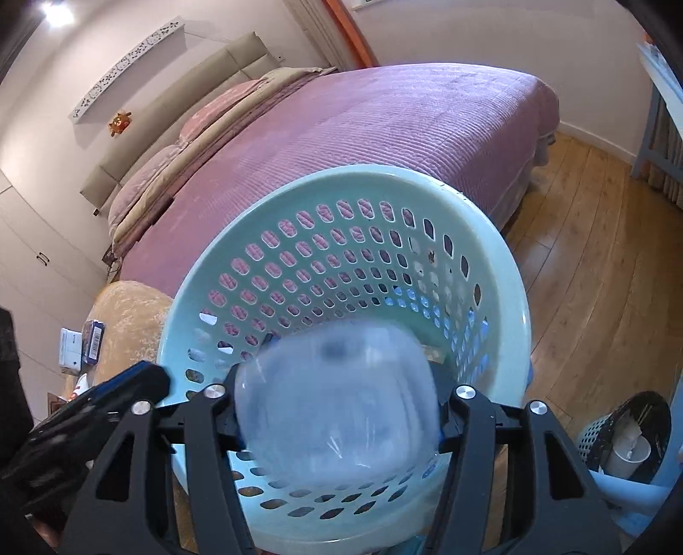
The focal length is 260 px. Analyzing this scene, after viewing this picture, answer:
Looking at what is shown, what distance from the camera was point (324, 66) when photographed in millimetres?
1866

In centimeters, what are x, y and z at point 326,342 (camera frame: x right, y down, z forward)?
(-0.5, 2.3, 9.2)

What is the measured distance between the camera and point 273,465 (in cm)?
6.4

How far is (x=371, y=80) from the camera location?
0.841 metres

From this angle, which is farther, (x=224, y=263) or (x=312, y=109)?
(x=312, y=109)

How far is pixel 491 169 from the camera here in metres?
0.477

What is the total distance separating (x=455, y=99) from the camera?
51.0 centimetres

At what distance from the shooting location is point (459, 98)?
1.667 ft

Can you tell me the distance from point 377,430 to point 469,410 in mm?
29

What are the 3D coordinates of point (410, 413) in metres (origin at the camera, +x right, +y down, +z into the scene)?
(0.022, 0.042, 0.071)

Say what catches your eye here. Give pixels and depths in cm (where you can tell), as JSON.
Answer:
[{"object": "bed", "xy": [383, 141], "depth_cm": 51.4}, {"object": "small blue box", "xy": [92, 342]}]

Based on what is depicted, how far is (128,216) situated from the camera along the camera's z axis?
1.142 meters

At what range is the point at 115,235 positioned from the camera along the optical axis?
3.692ft

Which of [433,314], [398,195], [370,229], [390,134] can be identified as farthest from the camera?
[390,134]

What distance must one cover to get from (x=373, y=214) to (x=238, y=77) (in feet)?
7.063

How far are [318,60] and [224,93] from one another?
1.092 m

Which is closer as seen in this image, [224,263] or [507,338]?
[507,338]

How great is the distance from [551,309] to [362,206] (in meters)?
0.734
